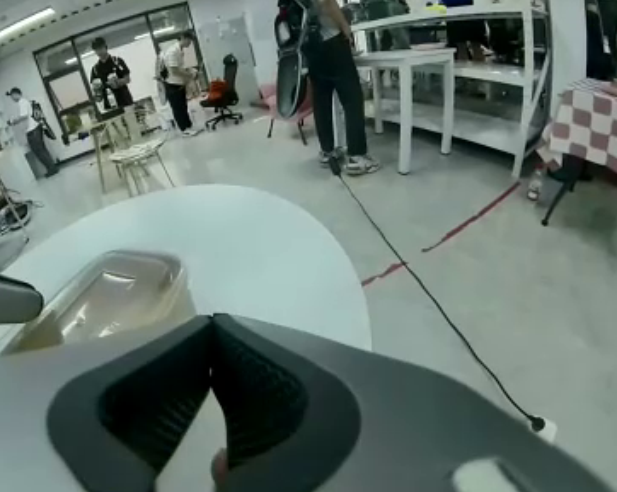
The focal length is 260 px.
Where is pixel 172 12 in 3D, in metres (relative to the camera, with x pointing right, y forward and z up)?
(-2.136, 2.967, 4.210)

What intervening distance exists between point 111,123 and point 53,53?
3247 mm

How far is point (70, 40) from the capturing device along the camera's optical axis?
2182 mm

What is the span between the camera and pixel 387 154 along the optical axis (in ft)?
6.532

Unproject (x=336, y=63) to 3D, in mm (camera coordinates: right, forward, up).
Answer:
(244, 1383, 1082)

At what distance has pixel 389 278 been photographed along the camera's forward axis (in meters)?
1.114

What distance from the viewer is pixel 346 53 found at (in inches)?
53.91

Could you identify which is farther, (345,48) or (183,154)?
(183,154)

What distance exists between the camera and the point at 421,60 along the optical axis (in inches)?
52.80

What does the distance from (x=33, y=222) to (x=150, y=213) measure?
2808 millimetres

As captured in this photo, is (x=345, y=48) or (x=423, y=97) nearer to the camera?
(x=345, y=48)

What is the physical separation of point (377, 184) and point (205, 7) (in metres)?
4.727

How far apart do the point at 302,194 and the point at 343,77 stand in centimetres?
79.4

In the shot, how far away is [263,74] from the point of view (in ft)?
13.950

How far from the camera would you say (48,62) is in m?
2.143

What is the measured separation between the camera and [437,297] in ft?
3.344

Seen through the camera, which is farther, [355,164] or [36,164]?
[36,164]
